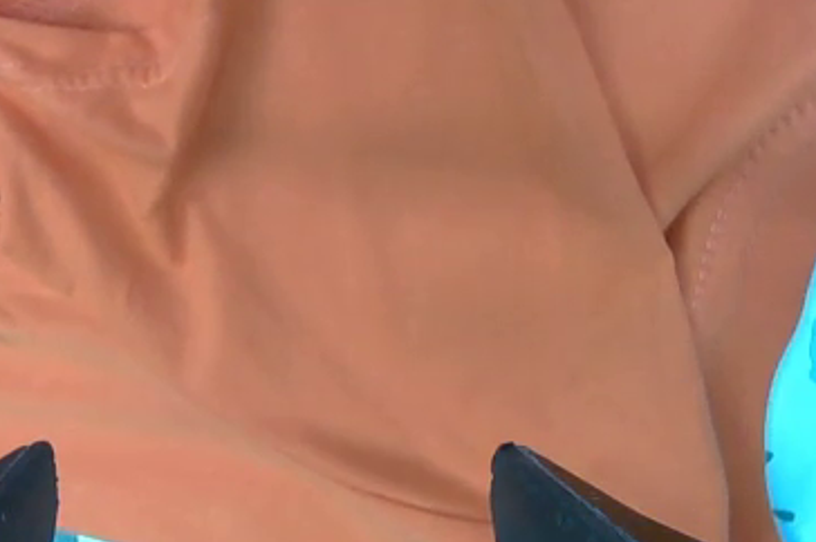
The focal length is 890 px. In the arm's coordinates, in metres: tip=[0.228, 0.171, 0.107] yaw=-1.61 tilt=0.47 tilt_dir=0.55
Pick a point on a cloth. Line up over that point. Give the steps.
Cloth: pixel (438, 135)
Going straight down, the gripper lands at: (378, 259)
Error right in the image ~ 0.013 m
Error up in the image ~ 0.035 m
Image right, in the arm's axes = (cos(yaw), sin(yaw)) = (cos(-1.61), sin(-1.61)) = (-0.039, -0.999)
Image up, in the arm's axes = (-sin(yaw), cos(yaw)) = (0.999, -0.039)
Move = error right * image right + error up * image up = 0.013 * (-0.039, -0.999) + 0.035 * (0.999, -0.039) = (0.034, -0.014) m
New position = tip + move = (0.228, 0.171) + (0.034, -0.014) = (0.262, 0.157) m
Length of the move = sqrt(0.034**2 + (-0.014)**2) = 0.037 m
Lined up already (within 0.02 m)? 0.037 >= 0.02, so no
